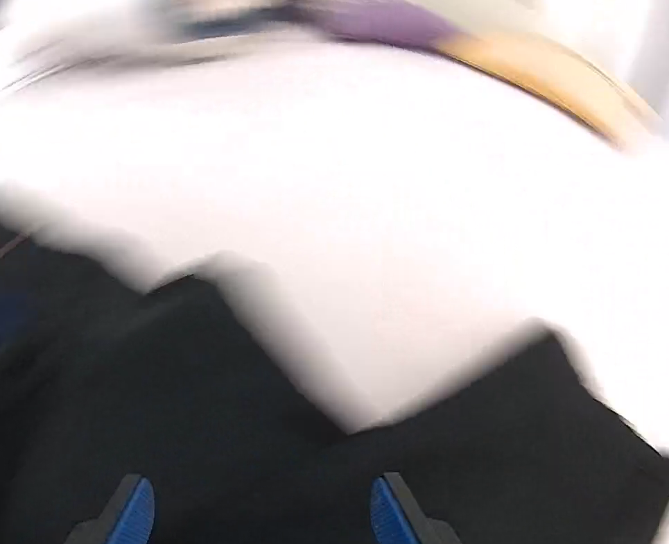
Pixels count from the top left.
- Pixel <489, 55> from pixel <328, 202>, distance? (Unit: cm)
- 56.2 centimeters.
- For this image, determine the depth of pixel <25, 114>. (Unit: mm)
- 554 millimeters.
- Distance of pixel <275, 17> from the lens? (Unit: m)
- 0.901 meters.
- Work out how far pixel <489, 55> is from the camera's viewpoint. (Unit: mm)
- 682 millimeters.
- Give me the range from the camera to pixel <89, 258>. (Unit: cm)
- 28.7 centimeters.
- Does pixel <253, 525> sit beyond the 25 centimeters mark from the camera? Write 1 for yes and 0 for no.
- 0
